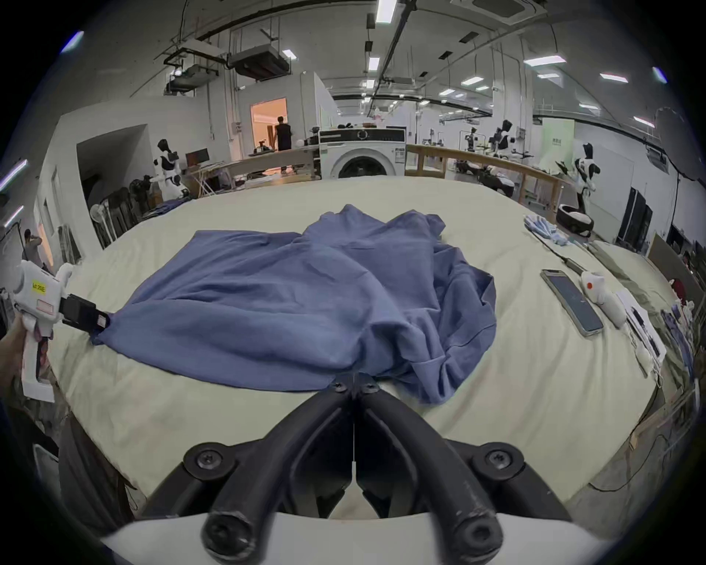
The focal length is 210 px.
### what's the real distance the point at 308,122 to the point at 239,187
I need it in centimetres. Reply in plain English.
I'd say 267.0 centimeters.

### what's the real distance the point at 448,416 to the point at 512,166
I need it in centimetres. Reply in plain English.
I'd say 185.7 centimeters.

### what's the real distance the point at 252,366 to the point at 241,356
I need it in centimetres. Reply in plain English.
I'd say 1.7 centimeters.

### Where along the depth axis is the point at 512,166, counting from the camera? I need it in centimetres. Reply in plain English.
Looks like 115.3 centimeters.

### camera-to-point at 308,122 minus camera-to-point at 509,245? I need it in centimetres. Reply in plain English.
Around 432.6 centimeters, I think.

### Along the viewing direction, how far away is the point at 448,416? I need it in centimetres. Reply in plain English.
It's roughly 12.6 centimeters from the lens.

